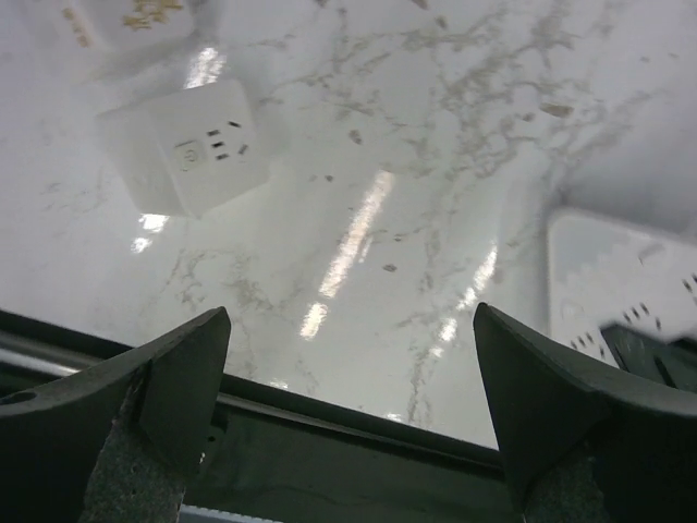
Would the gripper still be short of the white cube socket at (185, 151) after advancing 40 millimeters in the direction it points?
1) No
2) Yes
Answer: 2)
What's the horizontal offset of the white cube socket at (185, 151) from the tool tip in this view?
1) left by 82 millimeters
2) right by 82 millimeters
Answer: 1)
